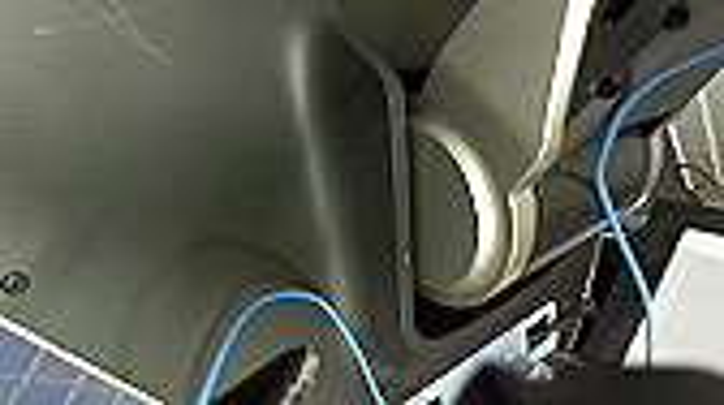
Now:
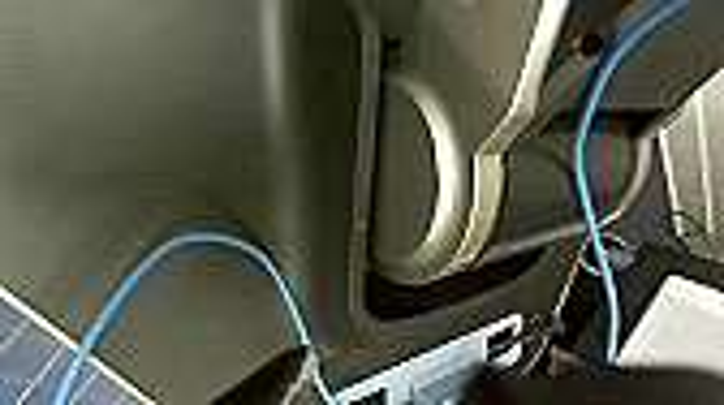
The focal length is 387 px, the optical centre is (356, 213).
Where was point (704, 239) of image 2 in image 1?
[716, 190]
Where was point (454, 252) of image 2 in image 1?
[501, 274]
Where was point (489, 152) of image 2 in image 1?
[522, 190]
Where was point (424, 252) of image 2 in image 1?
[472, 278]
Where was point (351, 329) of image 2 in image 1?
[405, 351]
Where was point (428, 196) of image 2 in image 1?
[469, 230]
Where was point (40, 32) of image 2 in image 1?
[106, 143]
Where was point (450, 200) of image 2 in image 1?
[491, 233]
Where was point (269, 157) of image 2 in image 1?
[312, 209]
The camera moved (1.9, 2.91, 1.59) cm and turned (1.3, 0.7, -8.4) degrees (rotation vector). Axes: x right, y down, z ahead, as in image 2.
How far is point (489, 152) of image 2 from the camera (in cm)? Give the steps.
In image 1: (522, 190)
Lens distortion: small
Corrected for the turn = (522, 190) rotated by (-1.3, -0.7, 8.4) degrees = (517, 223)
Shift in y = 223 - 152 = 71 px
Pixels from centre = 223 - 213 = 10 px
Depth = (focal length · move down - pixels from centre · move ahead) / shift = (387 · 2.91 - 10 · 1.59) / 71 = (1126.17 - 15.9) / 71 = 1110.27 / 71 = 15.6 cm
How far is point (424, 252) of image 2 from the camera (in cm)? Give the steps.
In image 1: (472, 278)
Lens distortion: small
Corrected for the turn = (472, 278) rotated by (-1.3, -0.7, 8.4) degrees = (456, 303)
Shift in y = 303 - 252 = 51 px
Pixels from centre = 303 - 213 = 90 px
Depth = (focal length · move down - pixels from centre · move ahead) / shift = (387 · 2.91 - 90 · 1.59) / 51 = (1126.17 - 143.1) / 51 = 983.07 / 51 = 19.3 cm
